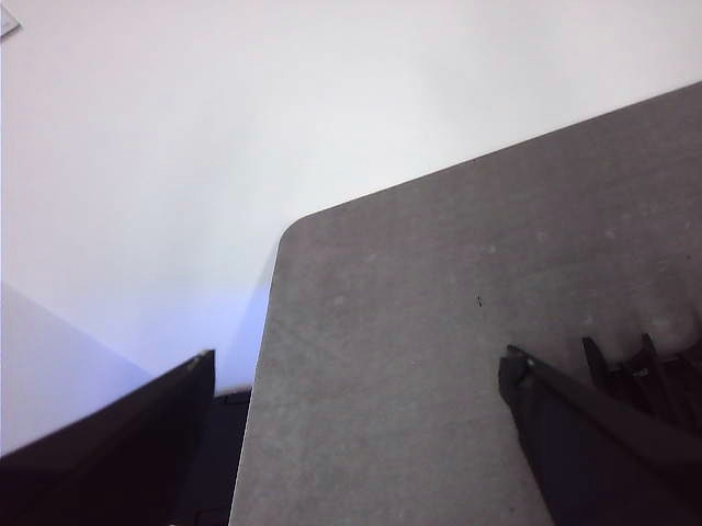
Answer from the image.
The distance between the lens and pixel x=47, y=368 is 44 in.
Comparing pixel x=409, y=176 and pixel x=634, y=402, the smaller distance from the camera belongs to pixel x=634, y=402.
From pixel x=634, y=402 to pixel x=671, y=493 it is 19 in.
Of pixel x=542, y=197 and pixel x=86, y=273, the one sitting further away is pixel x=86, y=273.
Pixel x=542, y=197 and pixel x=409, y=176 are 9 in apart.
